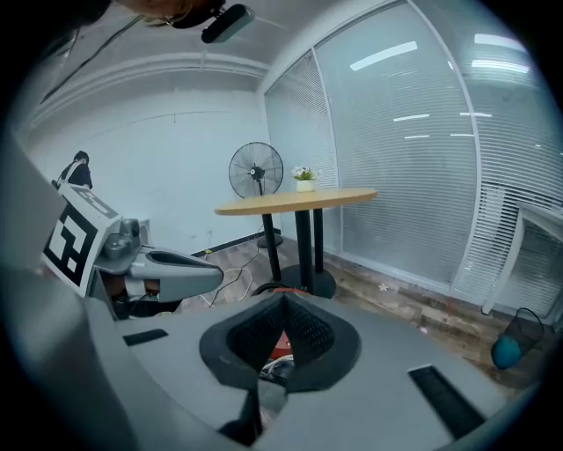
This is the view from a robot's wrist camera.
From the camera, how far is the surface at (320, 262)?
Answer: About 114.8 cm
What's the depth to the surface at (216, 216)?
Answer: About 188.8 cm
Depth reading at the surface at (367, 238)?
Answer: About 111.4 cm
Of the surface at (339, 290) and the surface at (317, 120), which lies nearer to the camera?
Answer: The surface at (339, 290)
Is the surface at (260, 262) at less than 300 cm from the camera?
Answer: Yes
